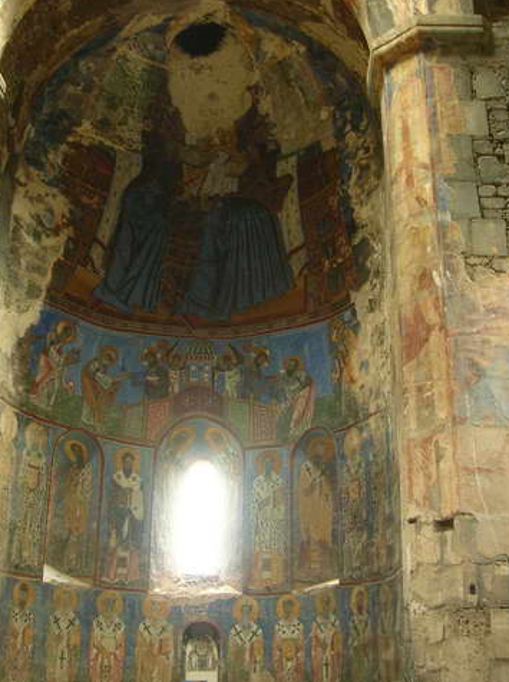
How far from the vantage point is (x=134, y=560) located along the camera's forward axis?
1019 cm

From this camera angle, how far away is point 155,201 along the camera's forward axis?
1132 cm

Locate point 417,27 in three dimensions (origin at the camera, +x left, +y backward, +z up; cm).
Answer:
(-137, -769, 262)

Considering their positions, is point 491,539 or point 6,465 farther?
point 6,465

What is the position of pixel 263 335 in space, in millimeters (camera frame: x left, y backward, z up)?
(-102, -11039, 69)

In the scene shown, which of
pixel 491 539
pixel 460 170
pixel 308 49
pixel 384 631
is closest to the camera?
pixel 491 539

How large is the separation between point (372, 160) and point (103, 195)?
3.19 m

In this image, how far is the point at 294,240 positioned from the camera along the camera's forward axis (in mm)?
10967

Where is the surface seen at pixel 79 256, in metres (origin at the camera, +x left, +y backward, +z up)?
(2.01, -10.53, 0.97)

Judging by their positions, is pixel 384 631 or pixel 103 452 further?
pixel 103 452

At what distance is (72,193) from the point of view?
10537 mm

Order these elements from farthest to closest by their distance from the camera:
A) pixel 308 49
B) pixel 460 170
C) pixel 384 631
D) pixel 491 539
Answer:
1. pixel 308 49
2. pixel 384 631
3. pixel 460 170
4. pixel 491 539

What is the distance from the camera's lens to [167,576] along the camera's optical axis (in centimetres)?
1027

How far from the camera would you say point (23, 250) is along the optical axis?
9841 mm

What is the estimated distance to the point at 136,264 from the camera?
1114 centimetres

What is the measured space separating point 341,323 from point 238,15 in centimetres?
369

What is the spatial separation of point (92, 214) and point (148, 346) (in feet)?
5.59

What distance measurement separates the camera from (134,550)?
10.2 m

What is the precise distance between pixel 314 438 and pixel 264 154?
3529mm

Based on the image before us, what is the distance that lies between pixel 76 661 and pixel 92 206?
16.5 feet

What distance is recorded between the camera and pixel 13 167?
9.82 metres

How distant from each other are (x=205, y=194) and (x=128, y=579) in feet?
15.5

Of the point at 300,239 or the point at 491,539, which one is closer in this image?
the point at 491,539
